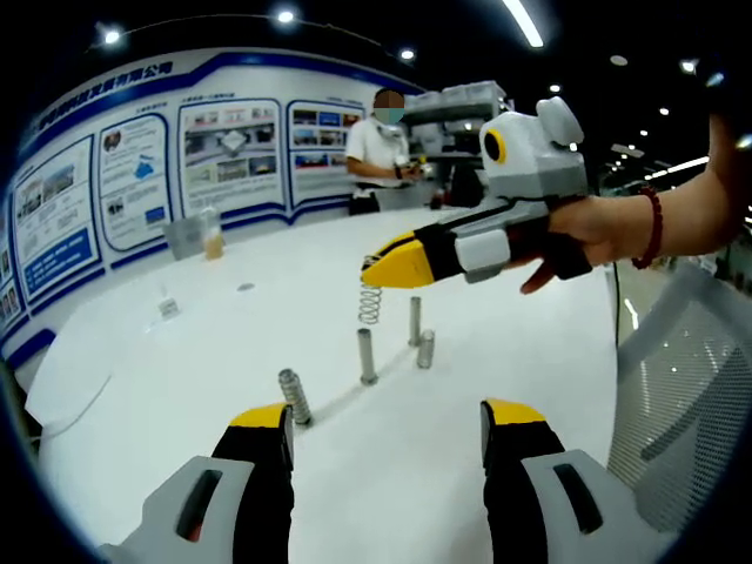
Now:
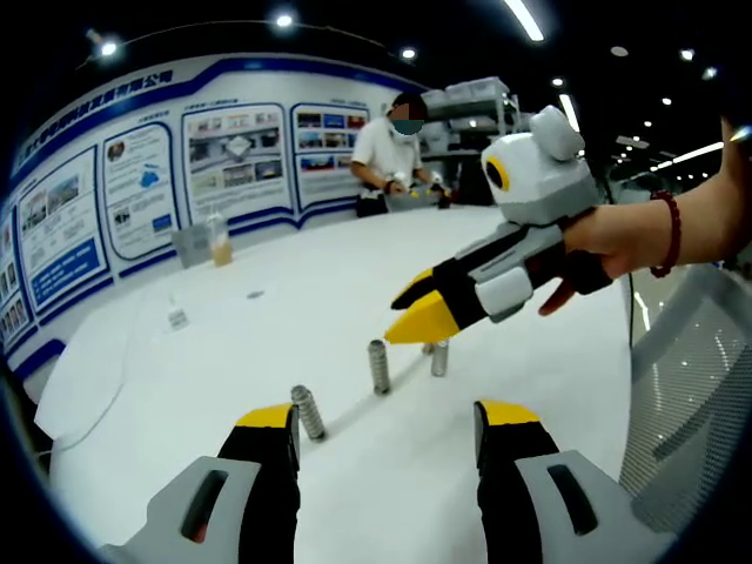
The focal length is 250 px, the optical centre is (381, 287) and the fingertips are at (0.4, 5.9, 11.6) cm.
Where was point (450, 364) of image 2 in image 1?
[436, 356]
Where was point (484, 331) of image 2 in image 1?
[471, 325]
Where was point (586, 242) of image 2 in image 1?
[570, 226]
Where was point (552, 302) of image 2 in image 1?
[533, 282]
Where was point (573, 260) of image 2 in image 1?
[555, 240]
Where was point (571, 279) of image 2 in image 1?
[552, 261]
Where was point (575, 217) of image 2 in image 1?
[563, 200]
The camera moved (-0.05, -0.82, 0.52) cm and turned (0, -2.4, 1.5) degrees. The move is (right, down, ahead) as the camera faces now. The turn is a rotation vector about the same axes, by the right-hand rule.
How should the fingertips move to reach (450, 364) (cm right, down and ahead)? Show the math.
In image 1: (436, 356)
Lens distortion: small
With the camera's turn undone = (436, 356) rotated by (0, 2.4, -1.5) degrees = (449, 355)
Parallax in y = 355 - 364 = -9 px, too small to triangulate
Depth by eye ≈ 25.0 cm
Right of the camera ≈ 7.3 cm
Down from the camera ≈ 8.1 cm
Offset = (right, down, depth) - fingertips = (7.3, 8.1, 25.0) - (0.4, 5.9, 11.6) = (6.9, 2.2, 13.4) cm
If I closed now, would that point be between the fingertips? no
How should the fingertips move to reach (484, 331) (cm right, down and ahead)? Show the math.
In image 1: (471, 325)
Lens distortion: small
With the camera's turn undone = (471, 325) rotated by (0, 2.4, -1.5) degrees = (484, 323)
Parallax in y = 323 - 331 = -8 px, too small to triangulate
Depth by eye ≈ 29.5 cm
Right of the camera ≈ 13.1 cm
Down from the camera ≈ 5.6 cm
Offset = (right, down, depth) - fingertips = (13.1, 5.6, 29.5) - (0.4, 5.9, 11.6) = (12.7, -0.3, 17.9) cm
If I closed now, would that point be between the fingertips? no
